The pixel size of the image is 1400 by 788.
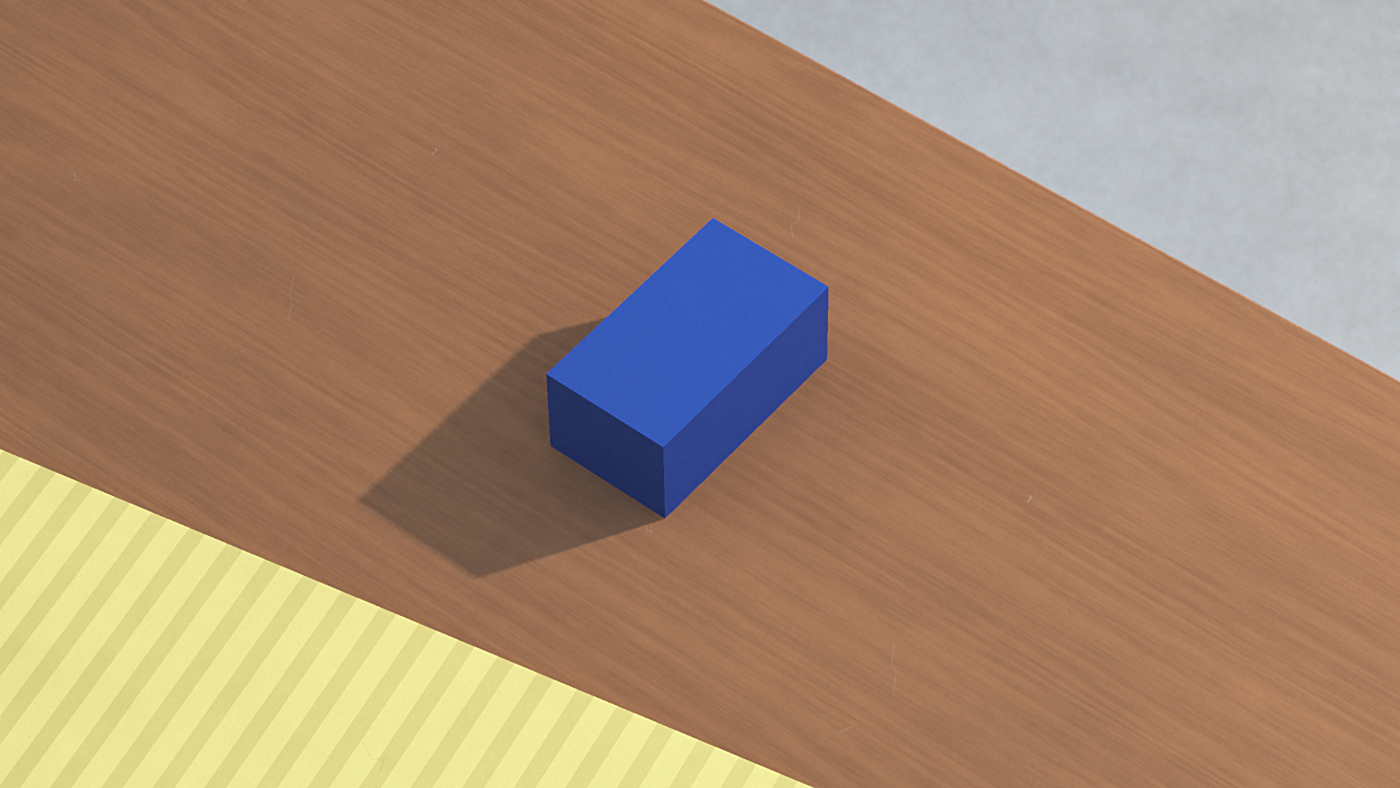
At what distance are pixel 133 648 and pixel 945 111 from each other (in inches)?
44.71

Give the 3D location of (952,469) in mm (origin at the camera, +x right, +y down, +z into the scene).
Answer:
(56, 17, 945)

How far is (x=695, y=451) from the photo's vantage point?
3.058 feet

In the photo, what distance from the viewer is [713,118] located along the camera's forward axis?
1013mm

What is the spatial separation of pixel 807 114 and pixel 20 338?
7.60 inches

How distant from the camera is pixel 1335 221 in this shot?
1.961 metres

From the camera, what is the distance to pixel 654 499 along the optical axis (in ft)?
3.066

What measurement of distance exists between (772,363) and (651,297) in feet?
0.101

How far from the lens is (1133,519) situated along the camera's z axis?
3.070 feet

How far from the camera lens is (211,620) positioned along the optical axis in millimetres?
917

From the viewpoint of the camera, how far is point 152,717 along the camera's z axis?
901 mm

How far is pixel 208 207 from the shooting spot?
99.7 centimetres

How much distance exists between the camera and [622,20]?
1034 mm

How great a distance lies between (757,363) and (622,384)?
31 millimetres

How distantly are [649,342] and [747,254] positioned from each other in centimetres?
3.4

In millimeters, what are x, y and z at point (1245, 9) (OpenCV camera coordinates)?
(262, -185, 2048)

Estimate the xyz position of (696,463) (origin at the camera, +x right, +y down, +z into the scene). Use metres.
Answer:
(-0.001, 0.015, 0.936)

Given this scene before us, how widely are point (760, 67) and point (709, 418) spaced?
0.415 ft
